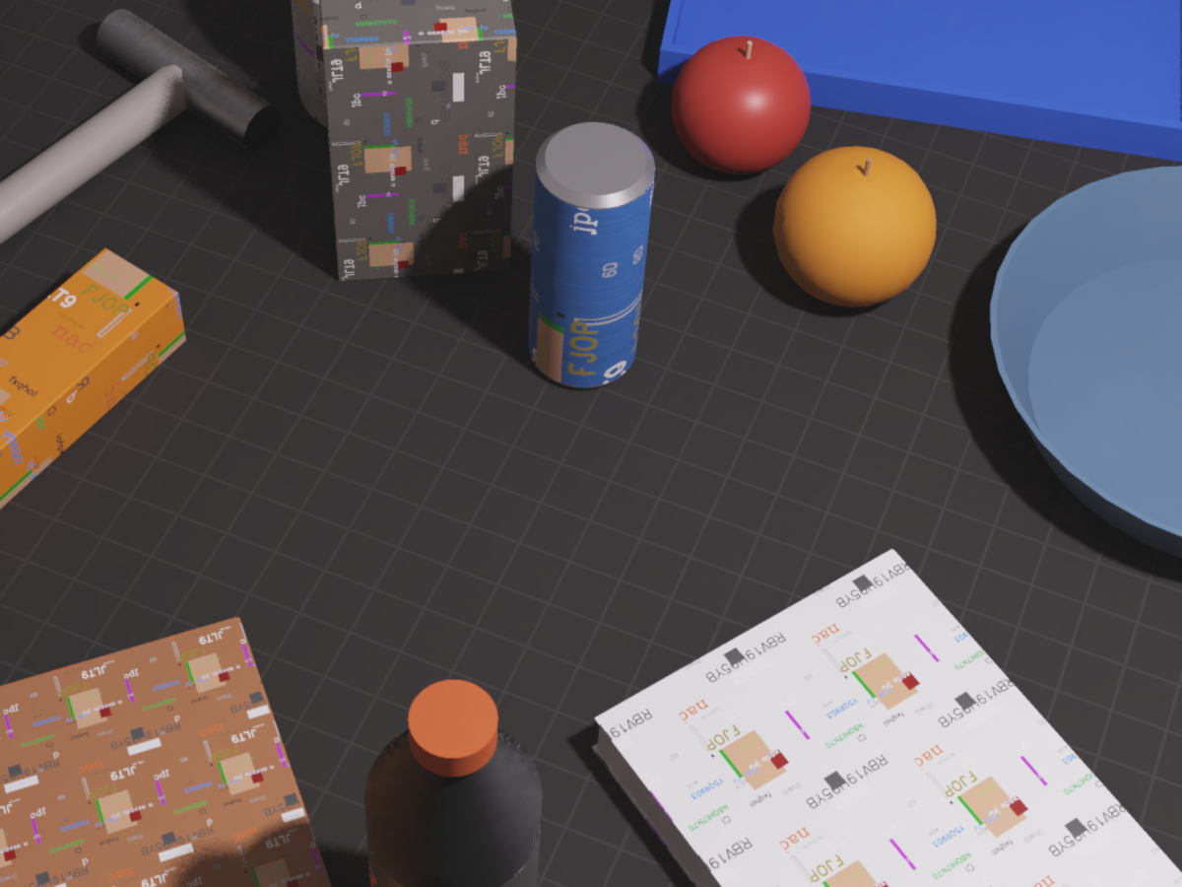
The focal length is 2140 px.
closer to camera (the hammer @ (135, 117) vs the bottle @ (453, 798)): The bottle
closer to camera (the spot at (663, 197) vs the can @ (588, 252)): The can @ (588, 252)
closer to camera (the spot at (345, 176) vs the spot at (1038, 82)): The spot at (345, 176)
